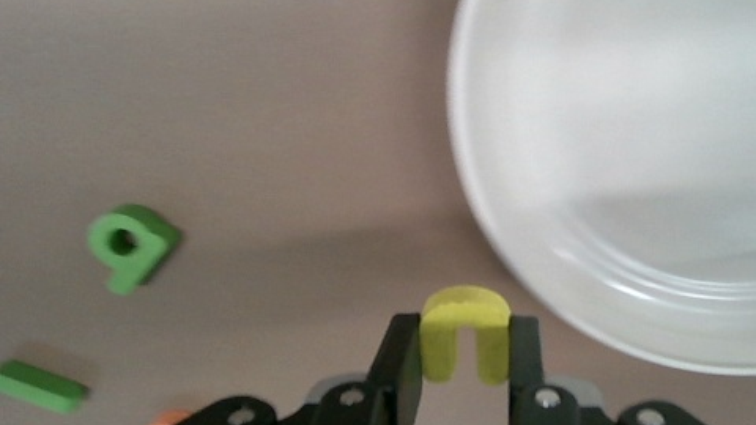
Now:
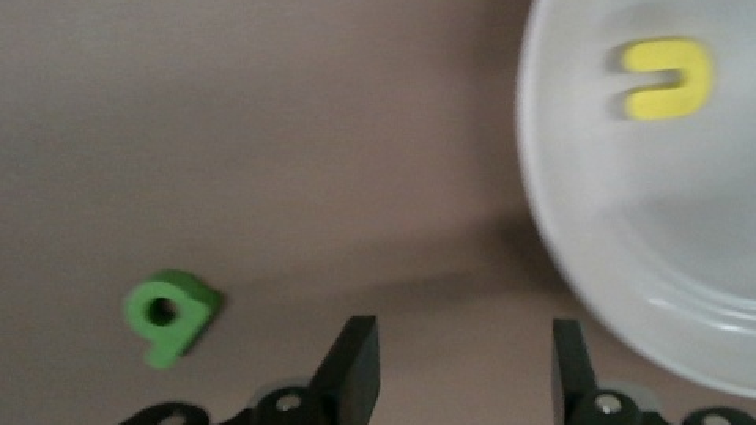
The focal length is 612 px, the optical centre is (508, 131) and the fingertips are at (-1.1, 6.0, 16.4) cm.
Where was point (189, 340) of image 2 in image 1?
[147, 270]
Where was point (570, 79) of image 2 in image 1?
[509, 64]
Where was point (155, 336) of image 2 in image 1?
[115, 264]
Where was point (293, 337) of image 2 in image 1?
[248, 279]
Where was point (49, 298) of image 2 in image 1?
[19, 221]
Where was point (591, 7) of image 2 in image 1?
out of view
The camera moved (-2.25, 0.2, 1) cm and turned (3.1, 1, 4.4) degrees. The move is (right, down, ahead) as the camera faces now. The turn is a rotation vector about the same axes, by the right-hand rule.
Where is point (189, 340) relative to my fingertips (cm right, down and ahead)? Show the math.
In image 1: (147, 270)
Lens distortion: small
Without the rotation = (147, 270) rotated by (-3.1, -1, -4.4) degrees = (140, 336)
Disparity in x = 140 - 189 = -49 px
Pixels from centre = 140 - 508 = -368 px
Depth = (focal length × move right - pixels from centre × move ahead) / disparity = (612 × (-2.25) - (-368) × 1) / (-49) = (-1377 - (-368)) / (-49) = -1009 / (-49) = 20.6 cm
Right of the camera ≈ -10.9 cm
Down from the camera ≈ 7.1 cm
From the fingertips = (right, down, depth) - fingertips = (-10.9, 7.1, 20.6) - (-1.1, 6.0, 16.4) = (-9.8, 1.1, 4.2) cm
Is that point where the fingertips would close? no
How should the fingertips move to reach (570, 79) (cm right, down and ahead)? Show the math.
In image 1: (509, 64)
Lens distortion: small
Without the rotation = (509, 64) rotated by (-3.1, -1, -4.4) degrees = (494, 98)
Disparity in x = 494 - 570 = -76 px
Pixels from centre = 494 - 508 = -14 px
Depth = (focal length × move right - pixels from centre × move ahead) / disparity = (612 × (-2.25) - (-14) × 1) / (-76) = (-1377 - (-14)) / (-76) = -1363 / (-76) = 17.9 cm
Right of the camera = (x - centre x) × depth / focal length = (570 - 508) × 17.9 / 612 = 1.8 cm
Down from the camera = (y - centre y) × depth / focal length = (79 - 131) × 17.9 / 612 = -1.5 cm
From the fingertips = (right, down, depth) - fingertips = (1.8, -1.5, 17.9) - (-1.1, 6.0, 16.4) = (2.9, -7.5, 1.5) cm
Is that point where the fingertips would close? no
